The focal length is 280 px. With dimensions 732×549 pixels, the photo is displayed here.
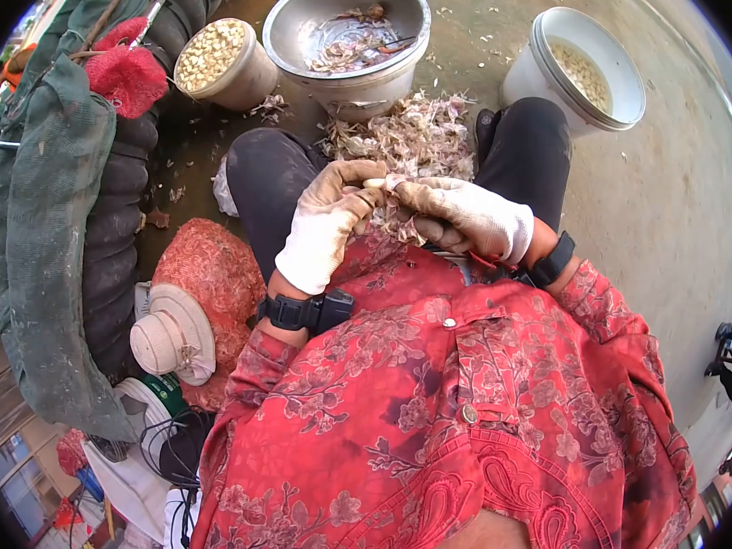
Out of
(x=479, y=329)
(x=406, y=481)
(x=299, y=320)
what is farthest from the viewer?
(x=299, y=320)

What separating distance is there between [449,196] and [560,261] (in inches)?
5.12

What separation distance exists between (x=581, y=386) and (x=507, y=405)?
75 millimetres

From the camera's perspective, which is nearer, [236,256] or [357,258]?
[357,258]

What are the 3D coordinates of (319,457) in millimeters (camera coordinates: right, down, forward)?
(-32, 125, 162)

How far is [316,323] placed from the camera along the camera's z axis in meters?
0.31

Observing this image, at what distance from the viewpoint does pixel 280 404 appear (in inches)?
8.03

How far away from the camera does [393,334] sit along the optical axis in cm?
21.4

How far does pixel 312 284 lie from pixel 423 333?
134mm

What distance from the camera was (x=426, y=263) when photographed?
1.086 ft

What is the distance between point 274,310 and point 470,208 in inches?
8.68

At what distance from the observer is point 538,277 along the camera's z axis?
0.25 m

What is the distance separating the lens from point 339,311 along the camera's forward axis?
12.13 inches

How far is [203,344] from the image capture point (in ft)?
2.08

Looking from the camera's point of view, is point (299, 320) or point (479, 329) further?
point (299, 320)

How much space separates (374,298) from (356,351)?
0.362 ft

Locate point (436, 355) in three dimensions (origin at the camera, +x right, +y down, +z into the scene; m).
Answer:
(0.053, 0.061, 0.202)

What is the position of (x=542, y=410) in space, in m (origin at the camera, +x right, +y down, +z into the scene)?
(0.117, 0.089, 0.143)

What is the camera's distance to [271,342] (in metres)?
0.29

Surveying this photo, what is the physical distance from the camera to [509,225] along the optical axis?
0.24 meters

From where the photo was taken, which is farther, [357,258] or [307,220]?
[357,258]

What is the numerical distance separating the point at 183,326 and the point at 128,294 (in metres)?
0.36

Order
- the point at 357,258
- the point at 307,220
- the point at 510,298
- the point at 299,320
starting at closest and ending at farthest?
the point at 510,298, the point at 307,220, the point at 299,320, the point at 357,258
